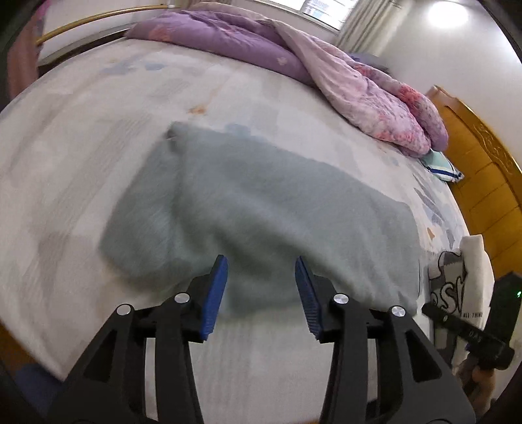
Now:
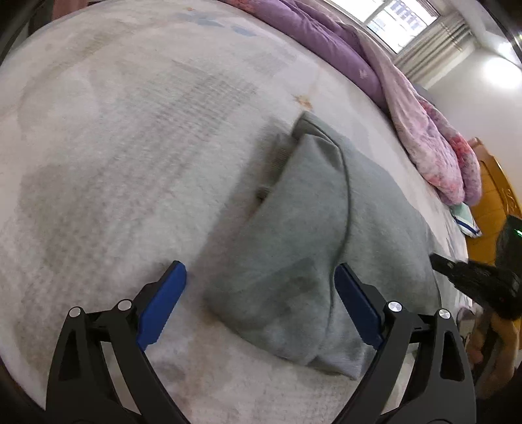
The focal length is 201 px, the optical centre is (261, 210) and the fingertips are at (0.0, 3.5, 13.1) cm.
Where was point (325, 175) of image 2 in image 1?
[162, 163]
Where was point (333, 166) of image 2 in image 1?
[172, 154]
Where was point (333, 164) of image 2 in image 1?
[174, 153]
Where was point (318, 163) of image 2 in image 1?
[159, 157]
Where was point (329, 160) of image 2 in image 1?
[173, 150]
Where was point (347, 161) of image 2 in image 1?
[188, 146]
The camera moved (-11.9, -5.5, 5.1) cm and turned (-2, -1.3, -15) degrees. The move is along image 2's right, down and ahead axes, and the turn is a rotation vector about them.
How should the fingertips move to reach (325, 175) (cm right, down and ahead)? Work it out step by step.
Match in image 1: (162, 163)
Lens distortion: too large to triangulate
Estimated depth ~ 13.1 cm
Right of the camera ~ 4.4 cm
Down from the camera ~ -2.4 cm
Offset = (right, down, depth) - fingertips = (4.4, -2.4, 13.1) - (0.0, 3.5, 13.1) = (4.4, -5.9, 0.0) cm
Would closing now pinch that exact spot? no
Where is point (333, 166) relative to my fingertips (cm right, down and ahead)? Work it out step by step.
Match in image 1: (172, 154)
Lens distortion: too large to triangulate
Estimated depth ~ 13.8 cm
Right of the camera ~ 5.2 cm
Down from the camera ~ -3.2 cm
Offset = (right, down, depth) - fingertips = (5.2, -3.2, 13.8) - (0.0, 3.5, 13.1) = (5.2, -6.7, 0.7) cm
Would closing now pinch that exact spot? no
